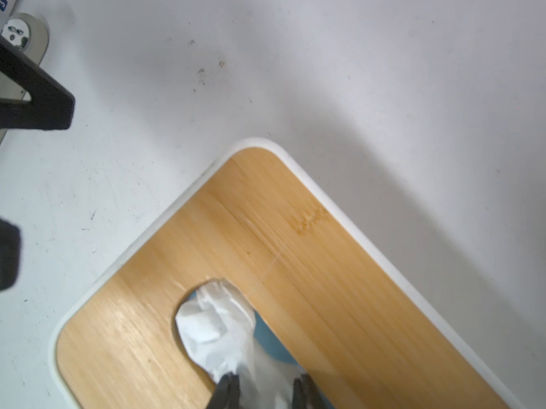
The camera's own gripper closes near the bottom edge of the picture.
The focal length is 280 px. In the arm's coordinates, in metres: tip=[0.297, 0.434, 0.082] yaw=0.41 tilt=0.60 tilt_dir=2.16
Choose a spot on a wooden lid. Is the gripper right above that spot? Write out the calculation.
Wooden lid: pixel (312, 260)
Going straight down, the gripper lands at: (261, 389)
Error right in the image ≈ 0.018 m
Error up in the image ≈ 0.041 m
Image right, in the arm's axes = (cos(yaw), sin(yaw)) = (cos(0.41), sin(0.41)) = (0.917, 0.399)
Image up, in the arm's axes = (-sin(yaw), cos(yaw)) = (-0.399, 0.917)
Move = error right × image right + error up × image up = 0.018 × (0.917, 0.399) + 0.041 × (-0.399, 0.917) = (0.000, 0.045) m
Goal = tip + move = (0.297, 0.434) + (0.000, 0.045) = (0.297, 0.479) m
Length of the move = √(0.000² + 0.045²) = 0.045 m
Lined up (within 0.02 m)? 0.045 ≥ 0.02, so no
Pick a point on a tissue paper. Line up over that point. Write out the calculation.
Tissue paper: pixel (217, 324)
Going straight down, the gripper lands at: (261, 389)
Error right in the image ≈ -0.014 m
Error up in the image ≈ 0.020 m
Image right, in the arm's axes = (cos(yaw), sin(yaw)) = (cos(0.41), sin(0.41)) = (0.917, 0.399)
Image up, in the arm's axes = (-sin(yaw), cos(yaw)) = (-0.399, 0.917)
Move = error right × image right + error up × image up = -0.014 × (0.917, 0.399) + 0.020 × (-0.399, 0.917) = (-0.021, 0.013) m
Goal = tip + move = (0.297, 0.434) + (-0.021, 0.013) = (0.276, 0.447) m
Length of the move = √((-0.021)² + 0.013²) = 0.025 m
Lined up before the move (within 0.02 m)? 0.025 ≥ 0.02, so no
